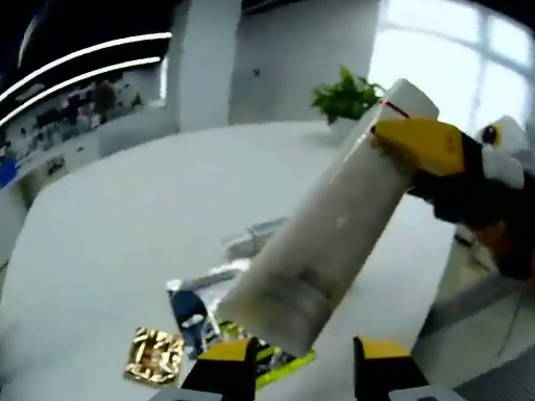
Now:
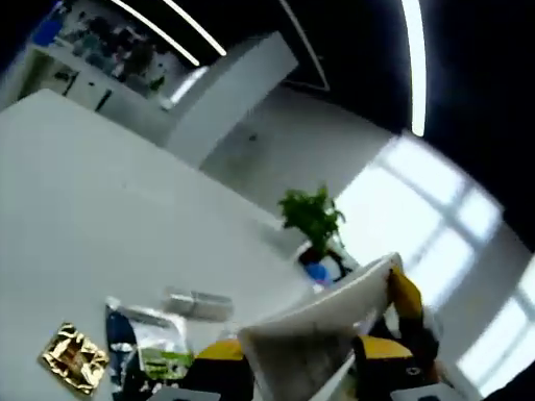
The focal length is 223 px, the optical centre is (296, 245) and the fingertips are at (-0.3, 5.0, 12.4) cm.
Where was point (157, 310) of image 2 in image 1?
[220, 266]
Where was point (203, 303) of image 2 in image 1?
[262, 234]
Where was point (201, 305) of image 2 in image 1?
[261, 237]
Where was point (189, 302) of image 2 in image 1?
[246, 241]
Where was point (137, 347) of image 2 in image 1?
[207, 313]
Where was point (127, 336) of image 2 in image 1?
[196, 308]
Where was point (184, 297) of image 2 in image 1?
[239, 239]
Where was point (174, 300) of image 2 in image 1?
[231, 247]
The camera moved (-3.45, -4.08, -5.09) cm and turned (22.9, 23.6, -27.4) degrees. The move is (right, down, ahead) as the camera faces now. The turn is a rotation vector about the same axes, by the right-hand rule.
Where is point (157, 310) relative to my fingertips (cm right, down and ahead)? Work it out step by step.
Same point in image 1: (220, 266)
Lens distortion: too large to triangulate
Estimated depth ≈ 24.5 cm
Right of the camera ≈ -18.5 cm
Down from the camera ≈ 8.7 cm
From the fingertips = (right, down, depth) - fingertips = (-18.5, 8.7, 24.5) - (-0.3, 5.0, 12.4) = (-18.2, 3.7, 12.1) cm
Between the fingers? no
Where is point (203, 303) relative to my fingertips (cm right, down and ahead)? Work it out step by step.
Same point in image 1: (262, 234)
Lens distortion: too large to triangulate
Estimated depth ≈ 29.9 cm
Right of the camera ≈ -13.7 cm
Down from the camera ≈ 8.5 cm
From the fingertips = (right, down, depth) - fingertips = (-13.7, 8.5, 29.9) - (-0.3, 5.0, 12.4) = (-13.4, 3.5, 17.5) cm
Between the fingers? no
